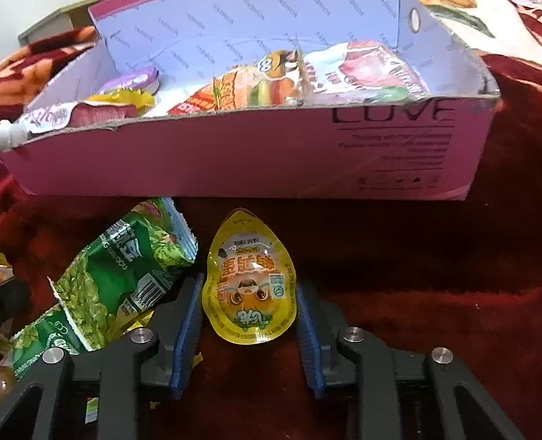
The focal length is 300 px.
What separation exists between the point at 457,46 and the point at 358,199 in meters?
0.099

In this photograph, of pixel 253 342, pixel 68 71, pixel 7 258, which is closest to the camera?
pixel 253 342

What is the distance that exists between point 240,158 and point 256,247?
3.4 cm

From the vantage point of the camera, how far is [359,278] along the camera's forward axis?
0.368 ft

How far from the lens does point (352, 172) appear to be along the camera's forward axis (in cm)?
10.9

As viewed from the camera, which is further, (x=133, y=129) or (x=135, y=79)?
(x=135, y=79)

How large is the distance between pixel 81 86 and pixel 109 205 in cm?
15.0

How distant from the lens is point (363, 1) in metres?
0.176

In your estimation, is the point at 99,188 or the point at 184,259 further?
the point at 99,188

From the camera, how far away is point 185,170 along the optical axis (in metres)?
0.119

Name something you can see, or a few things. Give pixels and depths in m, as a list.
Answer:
- spouted pouch (54, 120): 0.123 m
- pink-and-white packet (365, 76): 0.121 m
- burger gummy packet (249, 91): 0.115 m
- yellow egg-shaped snack pouch (249, 288): 0.107 m
- pink box (200, 166): 0.116 m

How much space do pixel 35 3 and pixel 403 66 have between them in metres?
1.856

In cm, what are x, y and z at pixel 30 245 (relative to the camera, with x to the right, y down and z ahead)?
(-14.5, 1.8, 13.9)

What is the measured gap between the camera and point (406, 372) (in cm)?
6.8

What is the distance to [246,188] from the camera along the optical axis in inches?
4.88

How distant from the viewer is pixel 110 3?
18.8 centimetres

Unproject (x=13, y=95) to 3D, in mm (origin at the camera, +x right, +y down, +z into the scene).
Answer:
(-343, -162, 265)

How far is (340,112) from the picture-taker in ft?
0.286
